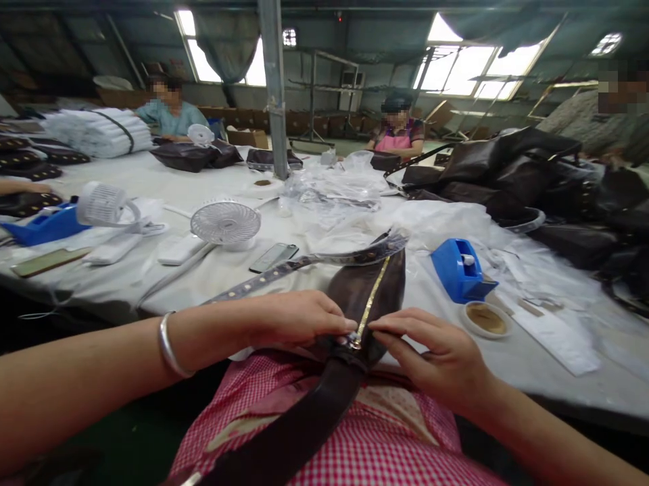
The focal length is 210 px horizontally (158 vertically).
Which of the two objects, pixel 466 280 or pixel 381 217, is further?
pixel 381 217

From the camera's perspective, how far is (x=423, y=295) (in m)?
0.53

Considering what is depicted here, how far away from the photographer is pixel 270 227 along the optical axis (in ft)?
2.47

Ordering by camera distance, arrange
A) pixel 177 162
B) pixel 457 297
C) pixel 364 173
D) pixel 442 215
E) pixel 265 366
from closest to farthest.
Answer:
pixel 265 366 < pixel 457 297 < pixel 442 215 < pixel 364 173 < pixel 177 162

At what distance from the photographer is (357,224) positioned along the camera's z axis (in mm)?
777

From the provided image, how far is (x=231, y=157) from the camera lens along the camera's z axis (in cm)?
129.1

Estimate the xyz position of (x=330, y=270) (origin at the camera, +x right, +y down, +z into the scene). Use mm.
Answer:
(17, 96, 554)

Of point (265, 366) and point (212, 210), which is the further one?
point (212, 210)

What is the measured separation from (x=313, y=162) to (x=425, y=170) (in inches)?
30.18

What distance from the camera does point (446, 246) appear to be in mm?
623

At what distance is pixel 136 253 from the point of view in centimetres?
60.3

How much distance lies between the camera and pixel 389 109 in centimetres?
154.0

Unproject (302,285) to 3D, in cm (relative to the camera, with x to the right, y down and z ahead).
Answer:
(-5.7, 14.4, 53.0)

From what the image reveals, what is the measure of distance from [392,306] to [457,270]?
1.071 ft

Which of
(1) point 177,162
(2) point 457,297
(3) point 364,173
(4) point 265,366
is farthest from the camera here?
(1) point 177,162

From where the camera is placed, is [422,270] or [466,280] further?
[422,270]

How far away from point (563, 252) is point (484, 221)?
34.6 cm

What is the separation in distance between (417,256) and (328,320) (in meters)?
0.52

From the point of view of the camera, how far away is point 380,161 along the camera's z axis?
4.595 ft

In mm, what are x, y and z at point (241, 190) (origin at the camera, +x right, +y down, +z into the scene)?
(-416, -347, 1053)

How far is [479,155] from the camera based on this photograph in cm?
92.4

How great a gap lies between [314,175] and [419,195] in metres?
0.49

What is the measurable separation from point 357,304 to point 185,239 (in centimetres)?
60.2
